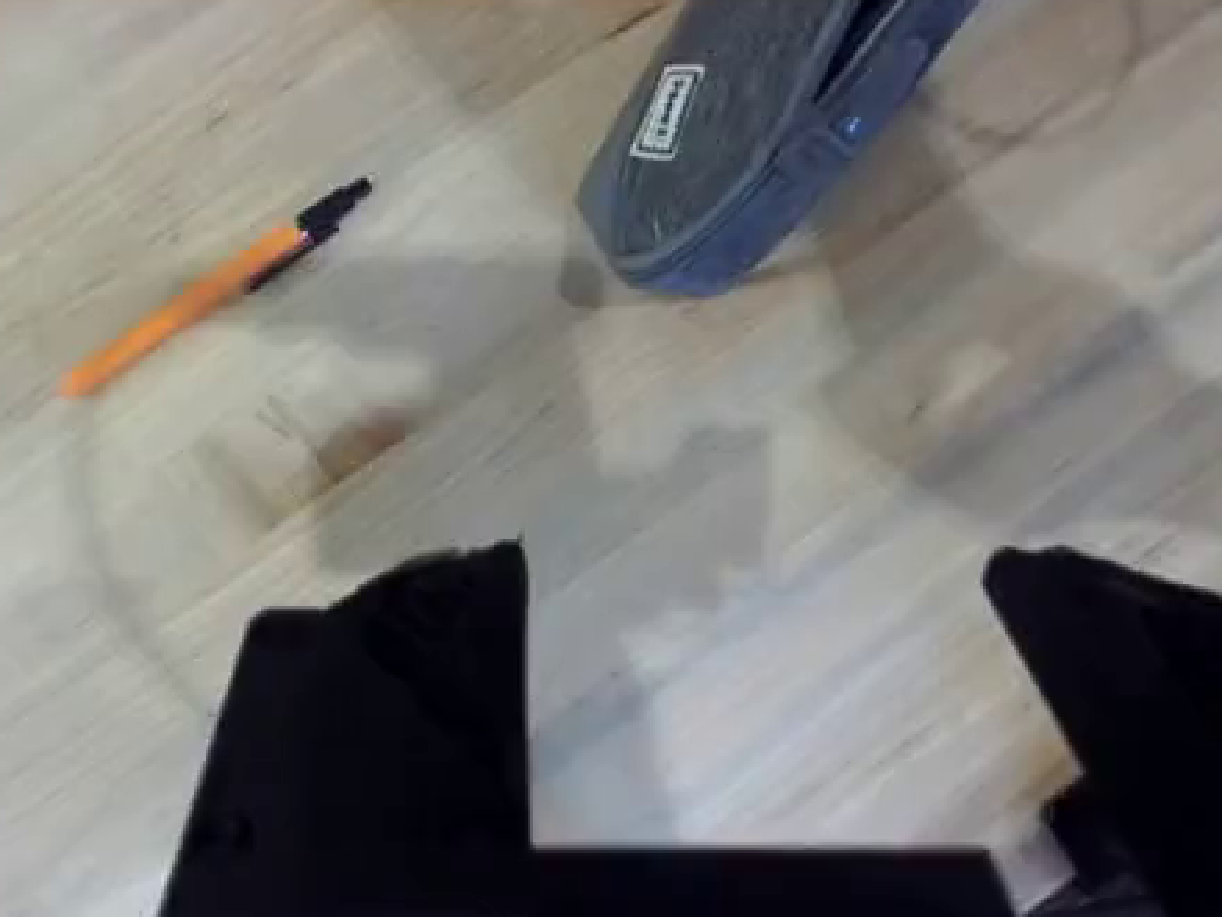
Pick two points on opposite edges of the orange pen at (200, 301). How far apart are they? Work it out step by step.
Actual span ≈ 14.8 cm
Edges: (62, 392), (371, 190)
Apparent span = √((371 - 62)² + (392 - 190)²) = 369 px
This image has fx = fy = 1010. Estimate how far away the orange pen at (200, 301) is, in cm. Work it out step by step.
Depth = focal length · actual span / apparent span = 1010 · 14.8 / 369 = 40.5 cm
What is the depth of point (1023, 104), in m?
0.455
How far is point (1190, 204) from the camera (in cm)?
47.2
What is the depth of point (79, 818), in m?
0.420
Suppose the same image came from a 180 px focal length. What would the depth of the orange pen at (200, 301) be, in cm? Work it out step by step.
Depth = focal length · actual span / apparent span = 180 · 14.8 / 369 = 7.2 cm
